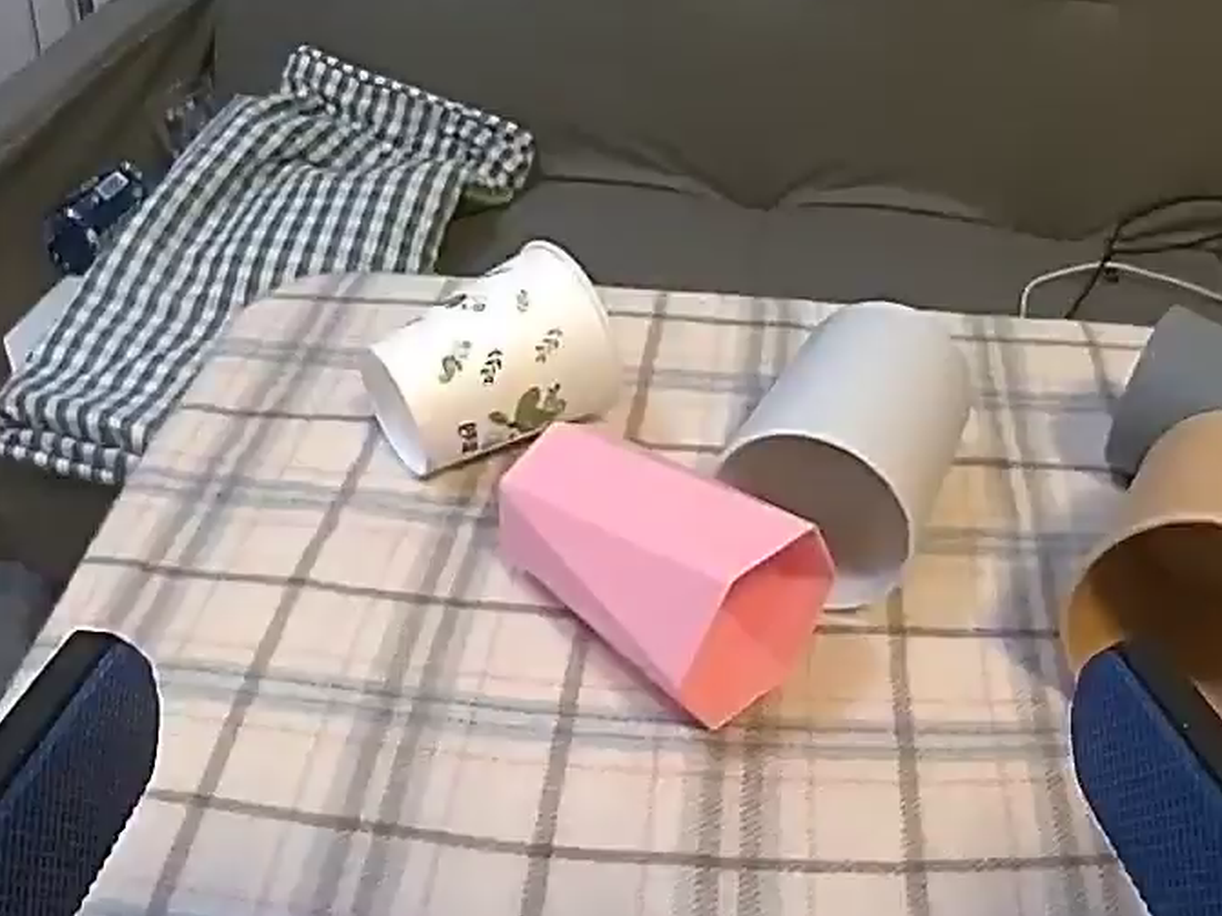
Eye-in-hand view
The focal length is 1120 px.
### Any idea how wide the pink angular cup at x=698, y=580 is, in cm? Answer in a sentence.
The estimated width of the pink angular cup at x=698, y=580 is 5.7 centimeters.

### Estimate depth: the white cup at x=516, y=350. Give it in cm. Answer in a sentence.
The distance between the lens and the white cup at x=516, y=350 is 40.5 centimeters.

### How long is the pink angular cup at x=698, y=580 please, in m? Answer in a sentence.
Based on the photo, the length of the pink angular cup at x=698, y=580 is estimated at 0.109 meters.

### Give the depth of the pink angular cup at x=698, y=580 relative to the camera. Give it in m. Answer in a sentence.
The z-distance from the camera to the pink angular cup at x=698, y=580 is 0.301 meters.

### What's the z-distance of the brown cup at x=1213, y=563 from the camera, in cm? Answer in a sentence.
Seen from the camera, the brown cup at x=1213, y=563 lies at a depth of 36.3 centimeters.

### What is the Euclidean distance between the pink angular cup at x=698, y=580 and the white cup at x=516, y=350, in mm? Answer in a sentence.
The white cup at x=516, y=350 lies at a distance from the pink angular cup at x=698, y=580 of about 134 millimeters.

